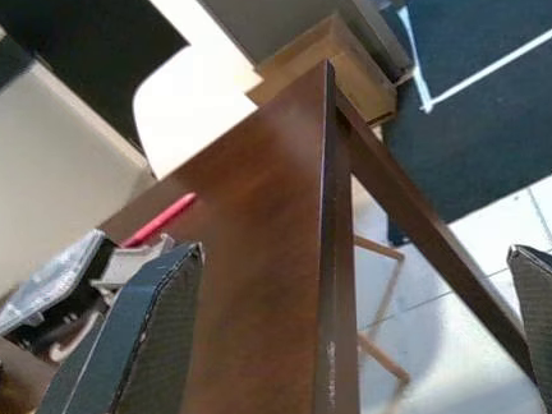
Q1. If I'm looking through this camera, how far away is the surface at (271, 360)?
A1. Its depth is about 327mm.

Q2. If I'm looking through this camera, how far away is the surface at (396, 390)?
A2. Its depth is about 1158mm.

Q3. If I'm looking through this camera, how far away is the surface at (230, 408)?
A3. Its depth is about 322mm.

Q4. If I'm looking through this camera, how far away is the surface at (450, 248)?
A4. Its depth is about 692mm.

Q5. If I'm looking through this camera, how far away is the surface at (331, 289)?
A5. Its depth is about 365mm.

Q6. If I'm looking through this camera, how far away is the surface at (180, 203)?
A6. Its depth is about 669mm.

